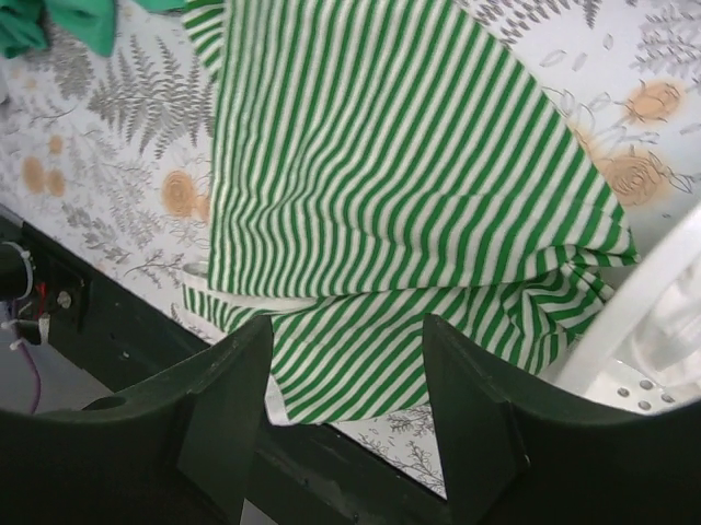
From the camera's view, does the plain green garment @ (x=20, y=32) sit to the right or to the left of the striped cloth @ (x=402, y=179)?
left
Is the plain green garment @ (x=20, y=32) a place that the striped cloth @ (x=402, y=179) reaches by moving closer to the camera or farther from the camera?
farther
In the displayed image, does the striped cloth @ (x=402, y=179) lie down or up relative to the plain green garment @ (x=20, y=32)?
down
